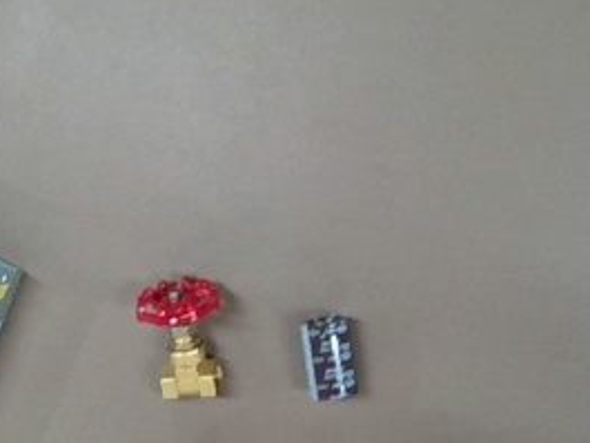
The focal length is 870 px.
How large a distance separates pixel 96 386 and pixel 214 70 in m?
0.217

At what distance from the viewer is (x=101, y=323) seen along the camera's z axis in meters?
0.551

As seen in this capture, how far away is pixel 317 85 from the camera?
1.738 ft

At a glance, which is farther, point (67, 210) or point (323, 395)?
point (67, 210)

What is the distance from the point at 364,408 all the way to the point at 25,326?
0.227 metres

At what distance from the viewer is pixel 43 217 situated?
21.75 inches

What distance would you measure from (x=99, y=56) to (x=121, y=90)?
0.025m

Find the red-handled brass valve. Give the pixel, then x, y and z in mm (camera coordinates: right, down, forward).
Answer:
(183, 332), at (-68, 68, 517)

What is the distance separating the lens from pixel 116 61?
0.543 metres

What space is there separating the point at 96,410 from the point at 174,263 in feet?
0.366

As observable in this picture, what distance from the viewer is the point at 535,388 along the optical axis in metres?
0.522

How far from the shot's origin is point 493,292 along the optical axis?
0.523 m

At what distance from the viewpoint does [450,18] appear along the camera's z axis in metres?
0.520

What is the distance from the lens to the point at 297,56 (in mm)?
531

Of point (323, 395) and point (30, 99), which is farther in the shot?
point (30, 99)

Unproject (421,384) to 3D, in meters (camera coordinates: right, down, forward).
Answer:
(0.077, 0.100, 0.530)

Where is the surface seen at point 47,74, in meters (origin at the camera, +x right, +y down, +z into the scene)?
(-0.158, -0.094, 0.548)
